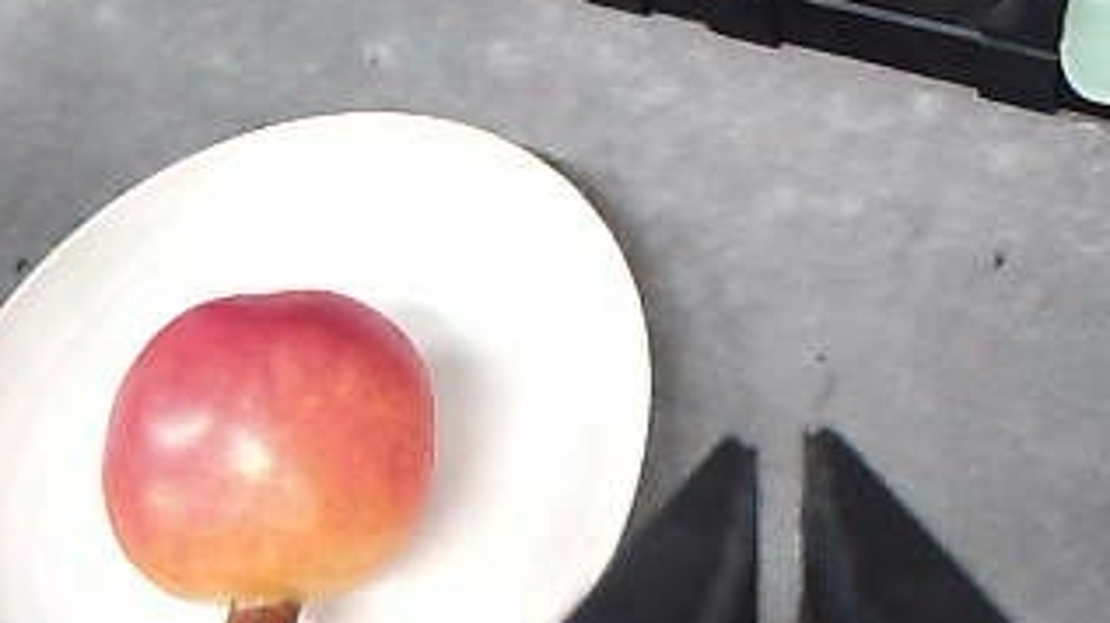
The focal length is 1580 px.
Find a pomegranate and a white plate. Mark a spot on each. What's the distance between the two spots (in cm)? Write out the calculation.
Pomegranate: pixel (271, 442), depth ≈ 35.6 cm
White plate: pixel (502, 271), depth ≈ 45.2 cm
Difference in the image plane ≈ 4.5 cm
Depth difference = 45.2 - 35.6 = 9.6 cm
Total distance = sqrt(difference in the image plane^2 + depth difference^2) = sqrt(4.5^2 + 9.6^2) = 10.6 cm
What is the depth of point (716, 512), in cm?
10.9
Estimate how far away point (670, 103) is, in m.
0.48
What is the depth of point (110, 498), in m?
0.37
